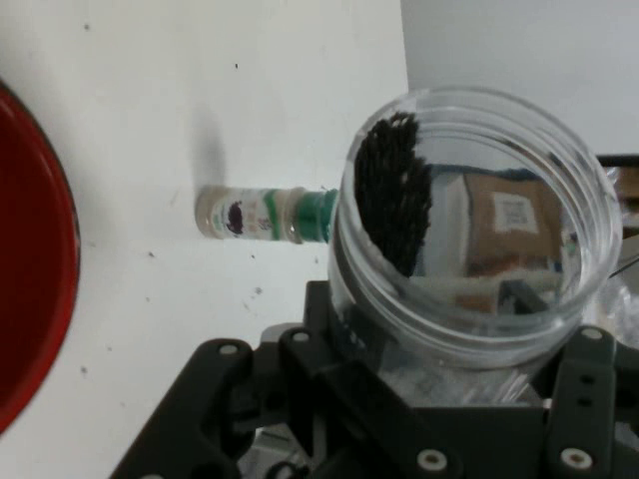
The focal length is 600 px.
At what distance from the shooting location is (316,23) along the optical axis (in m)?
0.561

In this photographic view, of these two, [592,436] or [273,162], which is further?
[273,162]

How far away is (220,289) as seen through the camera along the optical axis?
1.461ft

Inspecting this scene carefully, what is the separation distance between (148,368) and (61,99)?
0.170 metres

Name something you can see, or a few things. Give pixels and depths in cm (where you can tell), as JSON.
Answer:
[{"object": "red bowl", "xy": [35, 259], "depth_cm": 25.6}, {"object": "jar", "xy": [469, 225]}]

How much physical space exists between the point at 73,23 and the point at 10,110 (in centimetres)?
11.6

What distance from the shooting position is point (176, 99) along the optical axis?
39.9 centimetres

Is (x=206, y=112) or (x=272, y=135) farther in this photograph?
(x=272, y=135)

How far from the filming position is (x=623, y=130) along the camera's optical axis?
0.872 m

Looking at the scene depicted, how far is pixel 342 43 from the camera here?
613 millimetres

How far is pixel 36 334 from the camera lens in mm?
250

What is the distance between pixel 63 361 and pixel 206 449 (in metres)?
0.256

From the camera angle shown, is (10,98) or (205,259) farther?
(205,259)

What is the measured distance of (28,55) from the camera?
30.4cm

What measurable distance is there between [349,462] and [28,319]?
0.195 m

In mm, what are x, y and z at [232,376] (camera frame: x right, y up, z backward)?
(-19, -30, -131)

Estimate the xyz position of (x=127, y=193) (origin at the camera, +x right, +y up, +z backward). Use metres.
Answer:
(-0.116, 0.028, -0.365)

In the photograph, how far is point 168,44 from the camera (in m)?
0.391
